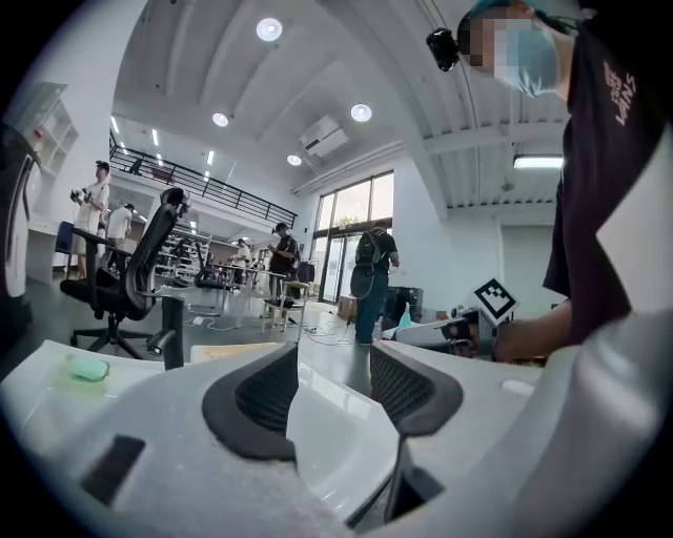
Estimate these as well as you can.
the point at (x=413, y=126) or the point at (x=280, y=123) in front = the point at (x=413, y=126)
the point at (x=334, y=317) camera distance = 3.4 m
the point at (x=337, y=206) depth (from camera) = 5.9 m
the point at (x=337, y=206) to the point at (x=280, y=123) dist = 3.6 m
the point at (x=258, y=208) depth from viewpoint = 5.8 m
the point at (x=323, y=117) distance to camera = 3.6 m
